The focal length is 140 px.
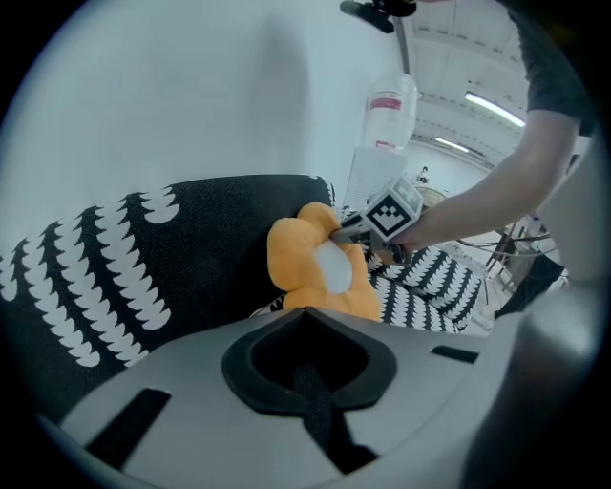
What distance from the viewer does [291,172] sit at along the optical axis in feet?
1.297

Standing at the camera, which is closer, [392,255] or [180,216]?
[180,216]

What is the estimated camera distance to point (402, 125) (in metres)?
0.555

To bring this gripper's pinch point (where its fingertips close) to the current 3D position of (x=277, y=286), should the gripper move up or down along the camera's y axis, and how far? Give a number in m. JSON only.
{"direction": "down", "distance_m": 0.025}

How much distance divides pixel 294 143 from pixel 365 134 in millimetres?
595

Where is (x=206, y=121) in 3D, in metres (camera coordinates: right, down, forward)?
(-0.163, -0.203, 0.174)

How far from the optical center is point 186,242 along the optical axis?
18.4 centimetres

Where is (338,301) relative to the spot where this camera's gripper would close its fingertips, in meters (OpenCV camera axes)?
(0.057, 0.057, 0.139)

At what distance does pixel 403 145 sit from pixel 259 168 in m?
0.834

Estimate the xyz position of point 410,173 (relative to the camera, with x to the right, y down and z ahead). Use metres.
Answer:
(4.041, -2.556, 4.370)

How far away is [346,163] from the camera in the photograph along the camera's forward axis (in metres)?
0.669

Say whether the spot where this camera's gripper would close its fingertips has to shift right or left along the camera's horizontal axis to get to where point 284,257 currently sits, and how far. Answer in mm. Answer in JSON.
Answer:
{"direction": "left", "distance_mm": 41}

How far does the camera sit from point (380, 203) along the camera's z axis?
0.197m

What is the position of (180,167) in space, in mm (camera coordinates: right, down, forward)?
(-200, -121, 178)

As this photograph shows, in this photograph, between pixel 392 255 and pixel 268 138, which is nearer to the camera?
pixel 392 255

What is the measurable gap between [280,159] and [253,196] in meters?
0.148

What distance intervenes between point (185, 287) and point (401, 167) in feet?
2.959

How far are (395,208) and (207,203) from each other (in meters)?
0.290

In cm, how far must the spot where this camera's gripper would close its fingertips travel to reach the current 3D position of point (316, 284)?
13.8

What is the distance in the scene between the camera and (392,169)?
2.033 ft

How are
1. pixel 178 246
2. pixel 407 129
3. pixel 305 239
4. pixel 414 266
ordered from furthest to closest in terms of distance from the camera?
pixel 407 129, pixel 414 266, pixel 305 239, pixel 178 246

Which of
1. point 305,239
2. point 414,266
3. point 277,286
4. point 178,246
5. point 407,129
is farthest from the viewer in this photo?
point 407,129

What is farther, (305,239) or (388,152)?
(388,152)

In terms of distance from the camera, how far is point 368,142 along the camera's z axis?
0.677 metres

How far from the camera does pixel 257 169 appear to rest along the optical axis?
302 mm

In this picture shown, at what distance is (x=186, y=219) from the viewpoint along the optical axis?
0.593ft

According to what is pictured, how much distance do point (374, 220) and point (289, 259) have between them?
0.154 m
